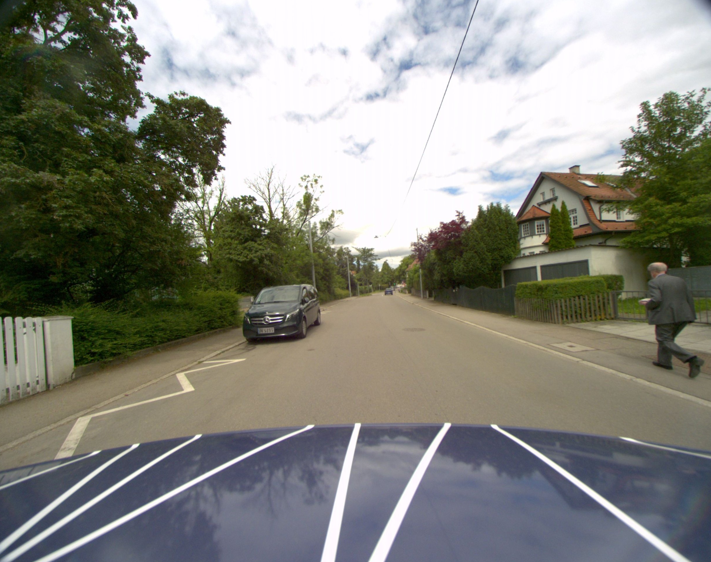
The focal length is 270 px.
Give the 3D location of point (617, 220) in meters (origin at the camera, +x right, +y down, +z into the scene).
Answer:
(19.49, -4.44, 19.65)

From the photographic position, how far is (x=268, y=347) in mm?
8252

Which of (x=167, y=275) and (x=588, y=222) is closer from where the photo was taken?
(x=167, y=275)

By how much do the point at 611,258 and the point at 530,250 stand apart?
1198cm

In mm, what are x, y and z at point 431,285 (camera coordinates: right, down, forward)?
(7093, 466, 24531)

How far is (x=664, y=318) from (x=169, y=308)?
14149 millimetres

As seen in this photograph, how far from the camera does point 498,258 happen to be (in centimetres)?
1554

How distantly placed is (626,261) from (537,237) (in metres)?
11.4

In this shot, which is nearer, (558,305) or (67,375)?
(67,375)

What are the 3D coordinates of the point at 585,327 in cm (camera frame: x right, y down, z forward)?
(697, 141, 792)

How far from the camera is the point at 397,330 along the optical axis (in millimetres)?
9815

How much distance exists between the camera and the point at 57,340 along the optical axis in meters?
5.20

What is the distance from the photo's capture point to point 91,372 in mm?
5757

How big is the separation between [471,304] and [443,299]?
6397mm

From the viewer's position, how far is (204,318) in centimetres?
1016

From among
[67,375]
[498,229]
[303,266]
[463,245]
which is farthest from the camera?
[303,266]

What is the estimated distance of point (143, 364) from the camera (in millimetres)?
6731

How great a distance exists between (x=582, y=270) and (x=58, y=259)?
60.0 feet

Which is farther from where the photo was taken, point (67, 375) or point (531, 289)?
point (531, 289)

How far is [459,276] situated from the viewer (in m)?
16.6

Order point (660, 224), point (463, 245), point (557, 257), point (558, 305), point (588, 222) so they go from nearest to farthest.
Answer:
point (558, 305) < point (660, 224) < point (557, 257) < point (463, 245) < point (588, 222)

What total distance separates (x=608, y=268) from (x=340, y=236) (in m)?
27.2

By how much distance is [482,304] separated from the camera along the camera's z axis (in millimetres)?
13931
